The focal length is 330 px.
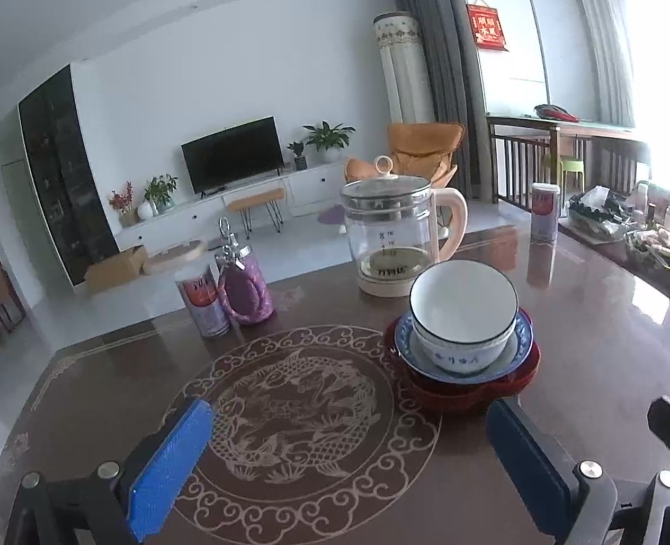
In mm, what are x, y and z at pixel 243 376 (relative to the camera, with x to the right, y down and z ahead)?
(-131, 145, 434)

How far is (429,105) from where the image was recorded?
2.47 m

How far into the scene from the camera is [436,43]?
208.8 centimetres

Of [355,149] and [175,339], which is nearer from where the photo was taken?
[175,339]

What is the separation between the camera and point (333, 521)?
229 mm

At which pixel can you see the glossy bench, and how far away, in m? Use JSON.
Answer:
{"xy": [608, 354], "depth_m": 0.309}

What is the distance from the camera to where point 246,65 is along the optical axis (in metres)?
2.44

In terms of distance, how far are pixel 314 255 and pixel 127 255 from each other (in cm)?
174.2

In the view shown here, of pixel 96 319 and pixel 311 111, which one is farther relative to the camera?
pixel 311 111

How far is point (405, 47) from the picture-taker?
2207mm

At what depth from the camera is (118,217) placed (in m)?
2.69

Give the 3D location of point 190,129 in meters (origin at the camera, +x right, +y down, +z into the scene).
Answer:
(-1.310, -1.326, 2.572)

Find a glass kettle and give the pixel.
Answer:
(391, 227)

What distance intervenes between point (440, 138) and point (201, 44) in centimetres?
227.3

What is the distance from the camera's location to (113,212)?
2634 millimetres

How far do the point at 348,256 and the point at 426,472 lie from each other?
5.754 ft

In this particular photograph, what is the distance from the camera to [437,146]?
205.9cm

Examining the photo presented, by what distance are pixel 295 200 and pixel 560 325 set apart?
8.667 ft

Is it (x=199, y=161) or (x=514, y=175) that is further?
(x=199, y=161)
